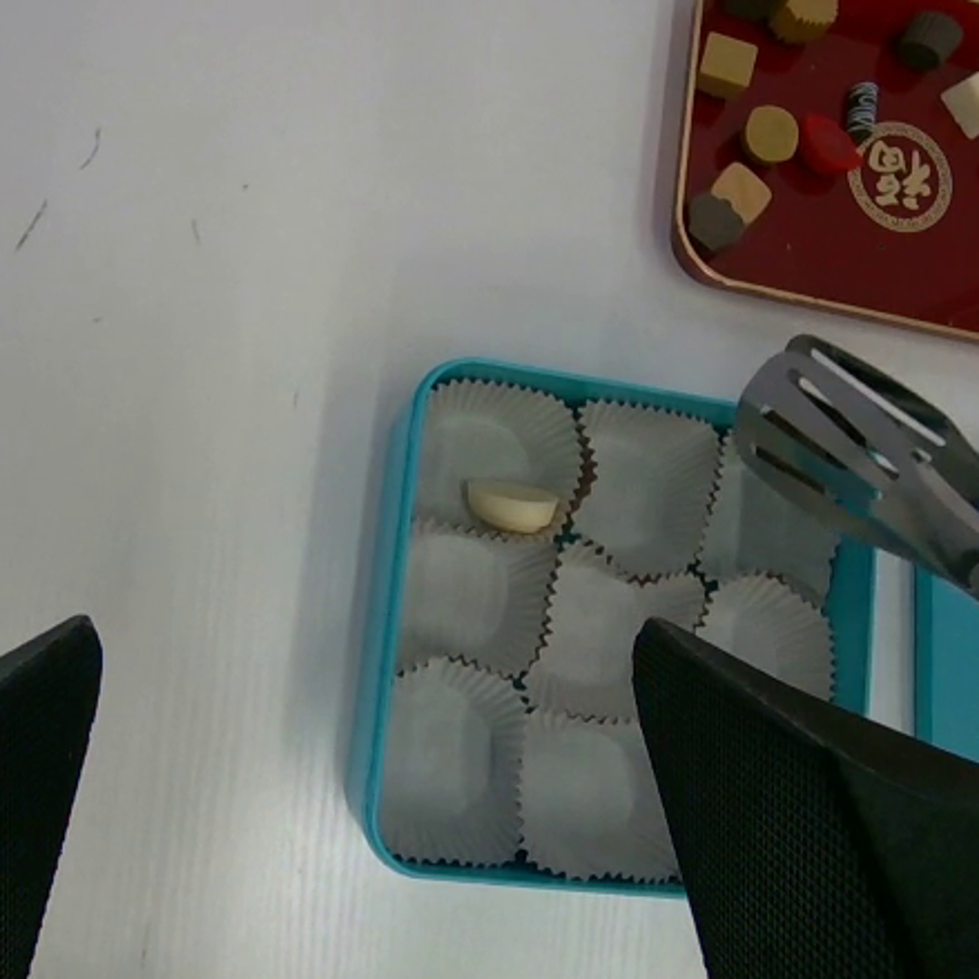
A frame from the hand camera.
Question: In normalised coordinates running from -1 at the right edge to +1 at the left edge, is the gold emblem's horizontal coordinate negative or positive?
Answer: negative

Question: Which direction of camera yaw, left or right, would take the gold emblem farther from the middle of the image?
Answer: left

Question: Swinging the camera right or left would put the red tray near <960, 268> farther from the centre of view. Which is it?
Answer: left

